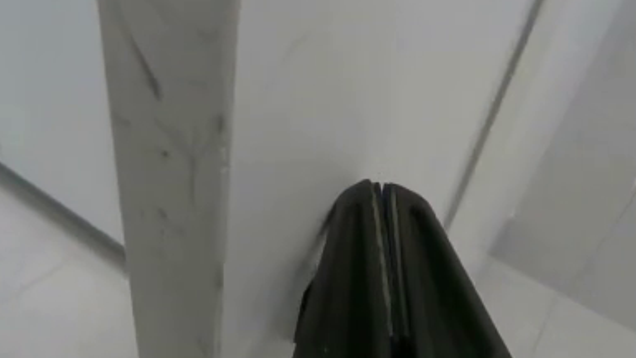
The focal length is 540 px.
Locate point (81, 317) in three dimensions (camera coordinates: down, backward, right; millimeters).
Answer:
(234, -905, -395)

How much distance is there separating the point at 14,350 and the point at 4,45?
46.2 cm

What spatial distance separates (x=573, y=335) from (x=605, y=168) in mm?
355

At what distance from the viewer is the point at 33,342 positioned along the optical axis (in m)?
0.855

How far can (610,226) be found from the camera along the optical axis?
98.7 centimetres

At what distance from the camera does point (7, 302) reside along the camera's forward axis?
2.988ft

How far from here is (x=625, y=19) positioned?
0.823 meters

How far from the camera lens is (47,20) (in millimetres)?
718

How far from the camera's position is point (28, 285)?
946mm

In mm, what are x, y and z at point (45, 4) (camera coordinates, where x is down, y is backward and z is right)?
(-219, -704, -341)

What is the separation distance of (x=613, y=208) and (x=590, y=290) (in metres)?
0.197

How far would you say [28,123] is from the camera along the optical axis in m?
0.876

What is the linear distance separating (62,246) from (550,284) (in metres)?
0.986

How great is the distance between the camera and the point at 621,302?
1033mm

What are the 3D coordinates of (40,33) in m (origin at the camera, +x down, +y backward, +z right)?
(-0.191, -0.739, -0.366)

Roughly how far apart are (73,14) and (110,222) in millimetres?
328

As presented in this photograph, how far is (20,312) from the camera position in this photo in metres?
0.899
